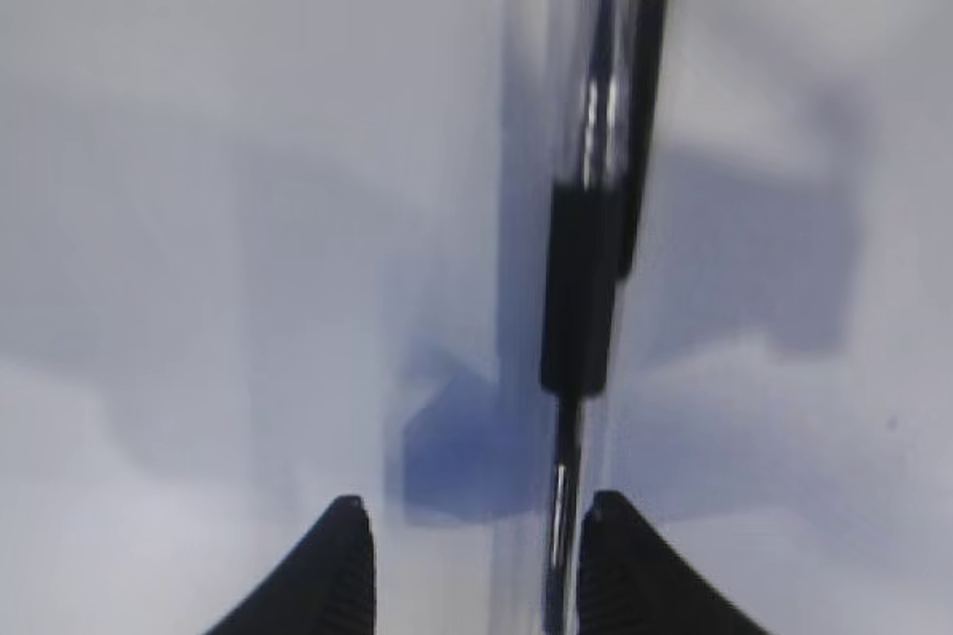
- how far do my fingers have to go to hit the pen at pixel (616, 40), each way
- Right 0.8 in, up 2.7 in, forward 0.4 in.
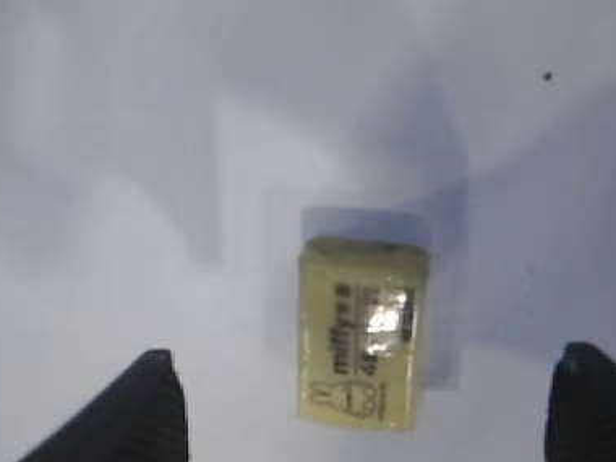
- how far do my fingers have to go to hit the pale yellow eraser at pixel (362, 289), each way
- Right 0.0 in, up 0.2 in, forward 0.6 in.
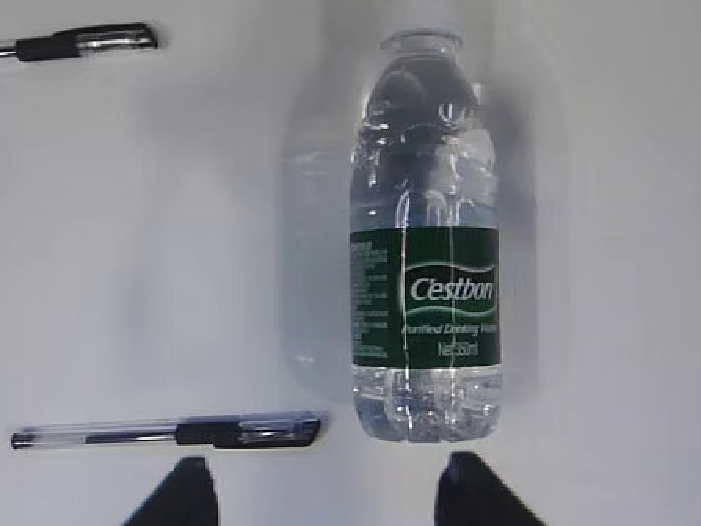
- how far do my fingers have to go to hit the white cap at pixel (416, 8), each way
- Right 1.6 in, up 2.3 in, forward 8.7 in.
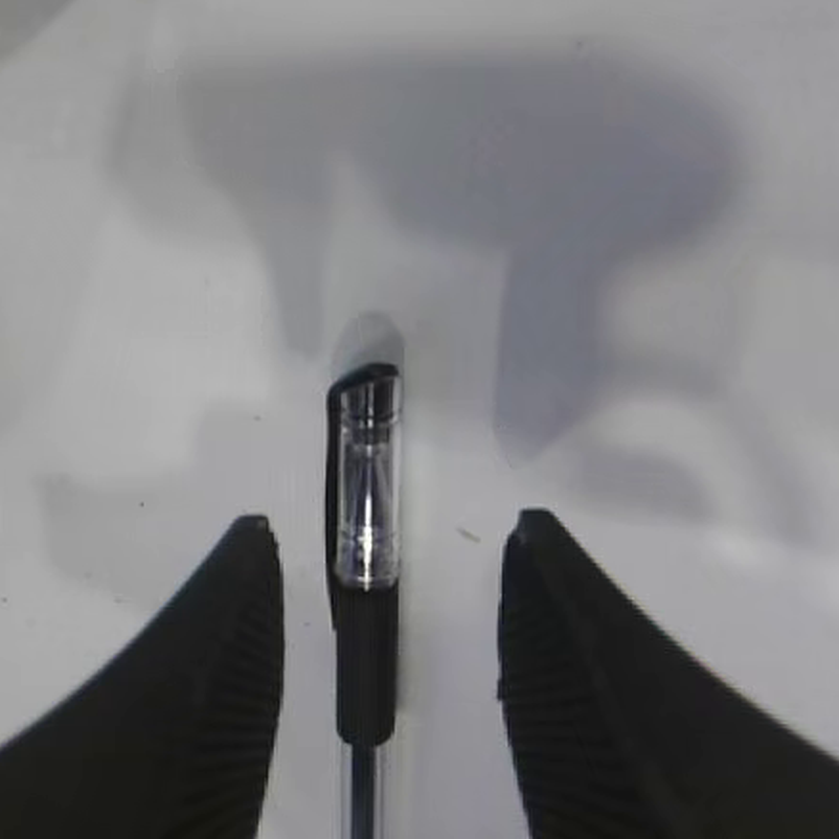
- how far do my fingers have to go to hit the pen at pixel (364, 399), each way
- Left 0.1 in, up 0.3 in, forward 1.0 in.
